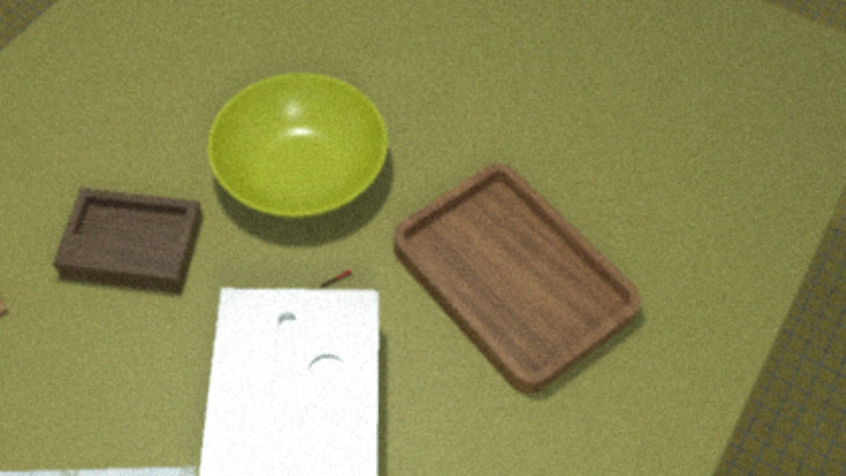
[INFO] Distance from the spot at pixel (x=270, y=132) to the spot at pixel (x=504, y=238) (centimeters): 21.9
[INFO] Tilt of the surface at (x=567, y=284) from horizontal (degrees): 0
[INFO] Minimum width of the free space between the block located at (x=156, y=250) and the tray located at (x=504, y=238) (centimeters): 15.7
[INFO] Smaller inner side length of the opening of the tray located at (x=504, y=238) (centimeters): 10.5
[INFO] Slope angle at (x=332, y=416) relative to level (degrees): 0
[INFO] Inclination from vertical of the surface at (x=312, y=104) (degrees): 39
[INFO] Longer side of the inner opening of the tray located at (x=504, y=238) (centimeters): 15.2
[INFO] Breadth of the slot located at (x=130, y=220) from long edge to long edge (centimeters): 3.6
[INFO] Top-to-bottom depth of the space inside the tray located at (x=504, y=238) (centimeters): 1.4
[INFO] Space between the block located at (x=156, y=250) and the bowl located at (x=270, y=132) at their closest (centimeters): 2.4
